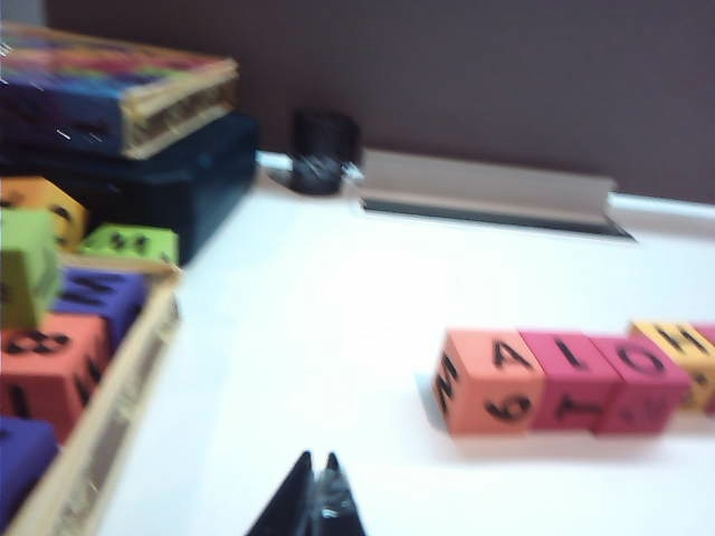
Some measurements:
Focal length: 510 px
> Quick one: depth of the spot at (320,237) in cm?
About 55.9 cm
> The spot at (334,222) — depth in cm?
About 59.9 cm
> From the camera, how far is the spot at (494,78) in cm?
About 69.1 cm
